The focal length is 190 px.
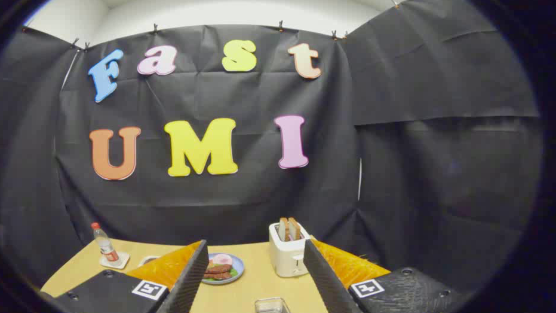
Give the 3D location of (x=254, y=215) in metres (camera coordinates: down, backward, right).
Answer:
(0.348, -0.942, -0.118)

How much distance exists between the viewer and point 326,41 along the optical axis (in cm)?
103.3

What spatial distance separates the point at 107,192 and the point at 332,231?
1.299 metres

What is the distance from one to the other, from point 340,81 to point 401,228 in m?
0.986

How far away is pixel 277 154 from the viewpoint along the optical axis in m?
0.981

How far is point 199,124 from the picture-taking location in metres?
0.876

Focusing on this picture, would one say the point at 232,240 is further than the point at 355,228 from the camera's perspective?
No

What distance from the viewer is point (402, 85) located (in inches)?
27.18

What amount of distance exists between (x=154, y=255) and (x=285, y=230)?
58.9 cm

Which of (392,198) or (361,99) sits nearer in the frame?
(392,198)

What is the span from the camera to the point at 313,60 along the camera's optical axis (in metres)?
1.030

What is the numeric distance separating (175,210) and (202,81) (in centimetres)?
76.9

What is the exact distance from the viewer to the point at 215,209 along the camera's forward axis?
0.882 meters

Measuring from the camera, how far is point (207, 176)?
2.889 feet

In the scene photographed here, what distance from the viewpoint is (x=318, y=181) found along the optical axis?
1029 mm

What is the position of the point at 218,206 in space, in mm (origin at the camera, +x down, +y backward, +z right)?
(281, -888, -287)

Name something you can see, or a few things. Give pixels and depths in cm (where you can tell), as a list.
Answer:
- blue plate [239, 267]: 58.8 cm
- small bottle [104, 242]
- white toaster [288, 252]: 52.4 cm

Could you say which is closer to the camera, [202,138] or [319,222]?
[202,138]
